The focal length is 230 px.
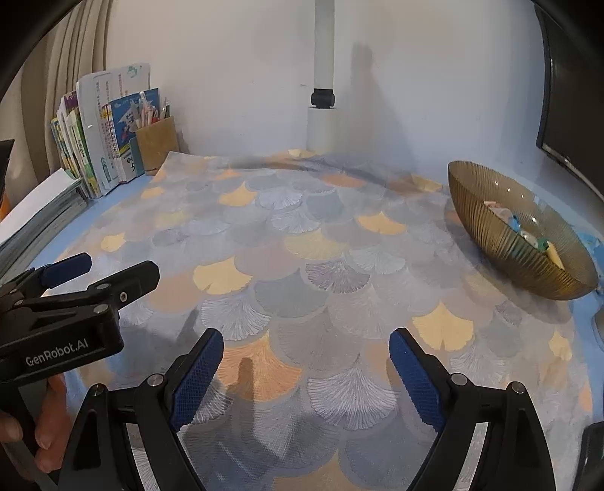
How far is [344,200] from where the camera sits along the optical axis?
269mm

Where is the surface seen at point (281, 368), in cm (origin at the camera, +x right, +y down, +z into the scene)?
(-1.4, 6.4, 13.4)

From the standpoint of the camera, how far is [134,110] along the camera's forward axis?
0.318m

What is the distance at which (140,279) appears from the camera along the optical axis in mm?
105

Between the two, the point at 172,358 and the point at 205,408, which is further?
the point at 172,358

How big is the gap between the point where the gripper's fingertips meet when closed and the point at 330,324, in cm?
3.5

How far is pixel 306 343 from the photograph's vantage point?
0.485ft

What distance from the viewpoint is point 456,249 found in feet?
0.733

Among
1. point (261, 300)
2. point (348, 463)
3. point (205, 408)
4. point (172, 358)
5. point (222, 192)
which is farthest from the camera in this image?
point (222, 192)

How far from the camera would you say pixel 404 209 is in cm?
27.8

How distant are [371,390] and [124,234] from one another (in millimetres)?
326

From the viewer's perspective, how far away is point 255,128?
15.36 inches

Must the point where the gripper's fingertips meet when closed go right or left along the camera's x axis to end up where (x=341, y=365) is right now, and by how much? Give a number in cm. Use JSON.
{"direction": "right", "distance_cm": 2.2}

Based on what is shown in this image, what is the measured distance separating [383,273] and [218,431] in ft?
0.577

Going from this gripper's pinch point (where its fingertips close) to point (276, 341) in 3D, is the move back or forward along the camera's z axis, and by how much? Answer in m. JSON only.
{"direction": "forward", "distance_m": 0.019}

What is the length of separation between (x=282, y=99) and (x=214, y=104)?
154mm

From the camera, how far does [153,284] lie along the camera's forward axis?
12.1 cm

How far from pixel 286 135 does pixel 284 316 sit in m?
0.358

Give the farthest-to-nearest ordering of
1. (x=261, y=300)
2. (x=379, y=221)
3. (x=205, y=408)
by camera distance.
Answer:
(x=379, y=221)
(x=261, y=300)
(x=205, y=408)

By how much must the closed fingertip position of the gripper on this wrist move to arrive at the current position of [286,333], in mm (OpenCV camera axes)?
(-13, 9, 25)

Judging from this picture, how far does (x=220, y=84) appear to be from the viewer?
0.338m

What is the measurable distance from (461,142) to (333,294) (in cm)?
36.2

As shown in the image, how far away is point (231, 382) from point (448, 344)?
6.01 inches

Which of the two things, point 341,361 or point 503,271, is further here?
point 503,271

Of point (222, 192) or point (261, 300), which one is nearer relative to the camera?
point (261, 300)

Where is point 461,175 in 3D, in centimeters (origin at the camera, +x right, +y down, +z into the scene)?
(22.1, -12.8, 25.4)

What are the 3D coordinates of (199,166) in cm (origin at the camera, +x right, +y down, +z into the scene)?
(-19.7, -18.7, 37.5)
